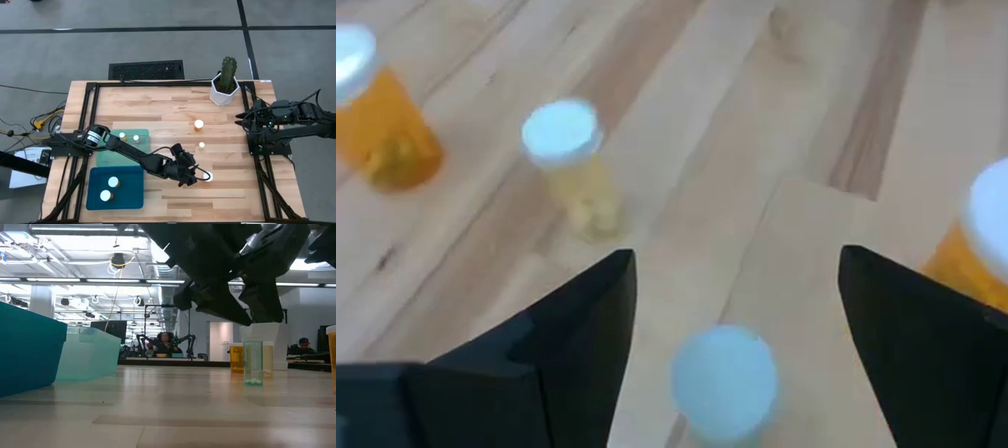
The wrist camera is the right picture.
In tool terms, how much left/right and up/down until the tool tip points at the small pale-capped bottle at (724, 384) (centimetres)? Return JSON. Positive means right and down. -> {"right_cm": -0.2, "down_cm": 3.1}
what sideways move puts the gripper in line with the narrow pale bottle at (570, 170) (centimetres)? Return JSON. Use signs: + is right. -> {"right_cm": -5.3}
